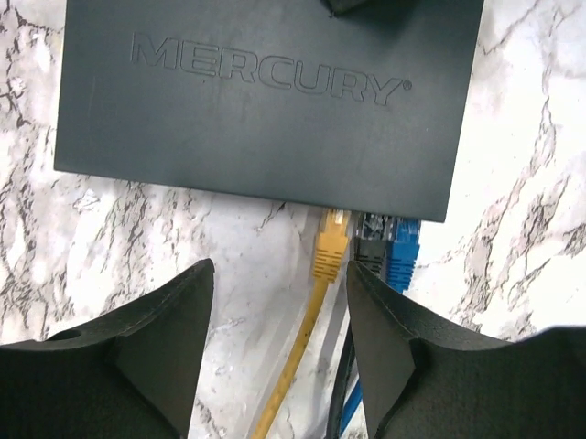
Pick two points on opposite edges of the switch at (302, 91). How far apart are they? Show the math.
Physical span ~ 15.9 cm
Opposite edges: (62, 62), (463, 111)
Span in pixels = sqrt((463 - 62)**2 + (111 - 62)**2) = 404 px
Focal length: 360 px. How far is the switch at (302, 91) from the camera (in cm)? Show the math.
Depth = focal length * physical span / span in pixels = 360 * 15.9 / 404 = 14.2 cm
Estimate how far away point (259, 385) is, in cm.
17.9
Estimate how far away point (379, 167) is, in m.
0.15
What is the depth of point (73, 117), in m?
0.13
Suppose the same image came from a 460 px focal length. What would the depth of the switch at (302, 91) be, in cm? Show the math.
Depth = focal length * physical span / span in pixels = 460 * 15.9 / 404 = 18.1 cm
